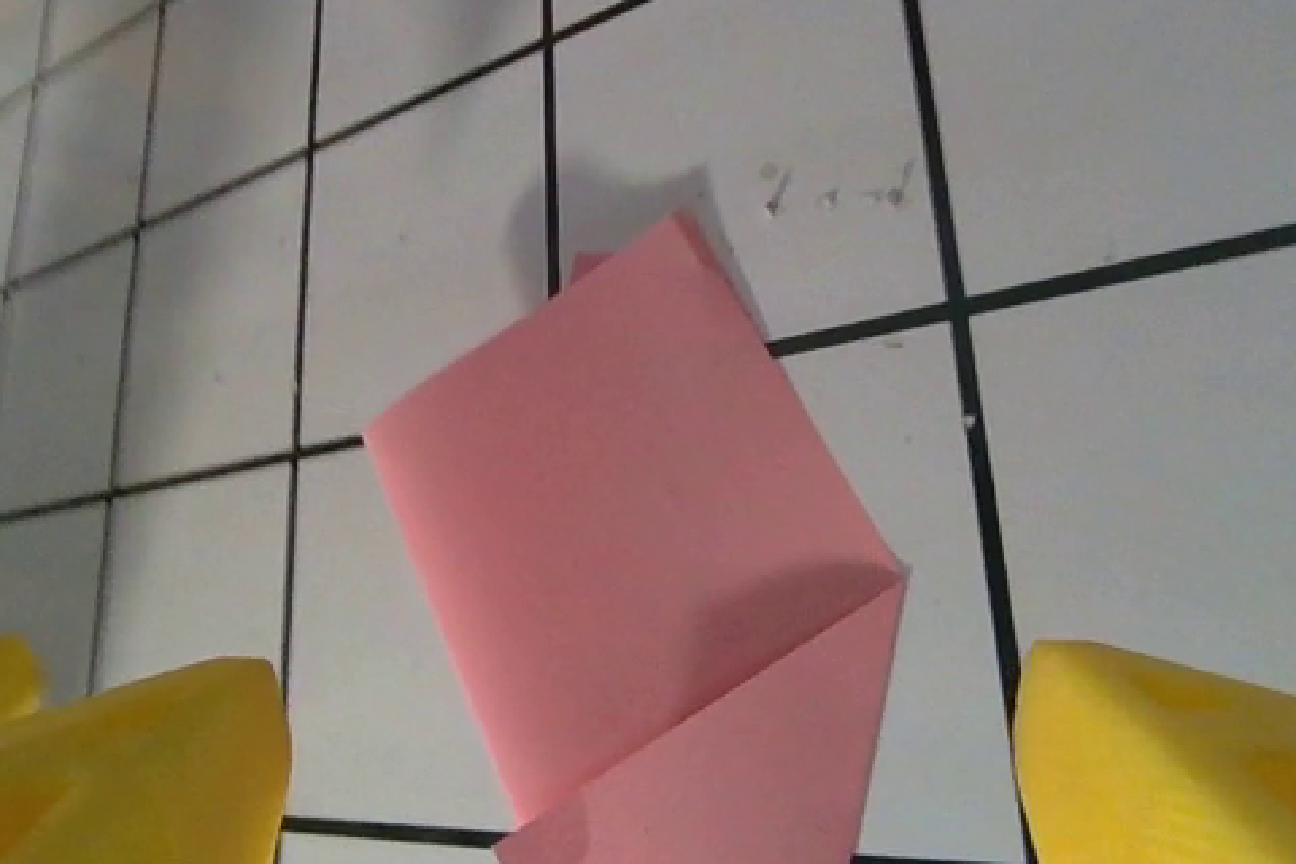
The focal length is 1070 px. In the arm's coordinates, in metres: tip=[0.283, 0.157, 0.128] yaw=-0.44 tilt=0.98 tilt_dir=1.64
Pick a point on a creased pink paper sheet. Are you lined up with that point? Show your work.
Creased pink paper sheet: pixel (665, 587)
Going straight down, the gripper lands at: (1048, 700)
Gap right in the picture ≈ -0.077 m
Gap up in the picture ≈ 0.025 m
Picture right, in the arm's axes = (cos(yaw), sin(yaw)) = (cos(-0.44), sin(-0.44)) = (0.905, -0.426)
Picture up, in the arm's axes = (-sin(yaw), cos(yaw)) = (0.426, 0.905)
Move = gap right * picture right + gap up * picture up = -0.077 * (0.905, -0.426) + 0.025 * (0.426, 0.905) = (-0.059, 0.055) m
New position = tip + move = (0.283, 0.157) + (-0.059, 0.055) = (0.224, 0.212) m
Length of the move = sqrt((-0.059)^2 + 0.055^2) = 0.081 m
Lined up (within 0.02 m)? 0.081 >= 0.02, so no
